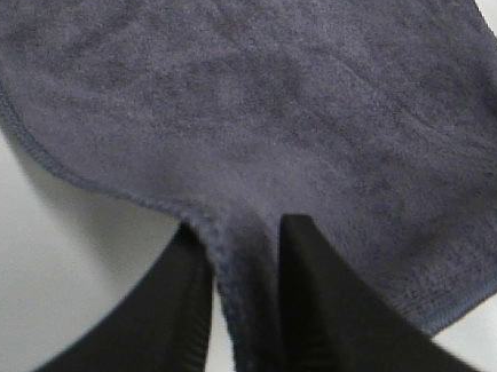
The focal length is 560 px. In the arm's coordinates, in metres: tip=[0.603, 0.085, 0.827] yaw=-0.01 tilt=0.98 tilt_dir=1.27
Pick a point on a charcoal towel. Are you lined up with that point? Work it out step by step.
Charcoal towel: at (229, 45)
Spot straight below the gripper: (124, 337)
Offset right in the image ~ 0.038 m
Offset up in the image ~ 0.140 m
Image right, in the arm's axes = (cos(yaw), sin(yaw)) = (cos(-0.01), sin(-0.01)) = (1.000, -0.010)
Image up, in the arm's axes = (-sin(yaw), cos(yaw)) = (0.010, 1.000)
Move = offset right * image right + offset up * image up = 0.038 * (1.000, -0.010) + 0.140 * (0.010, 1.000) = (0.039, 0.140) m
Goal = tip + move = (0.603, 0.085) + (0.039, 0.140) = (0.642, 0.225) m
Length of the move = sqrt(0.039**2 + 0.140**2) = 0.145 m
Lined up (within 0.02 m)? 0.145 >= 0.02, so no
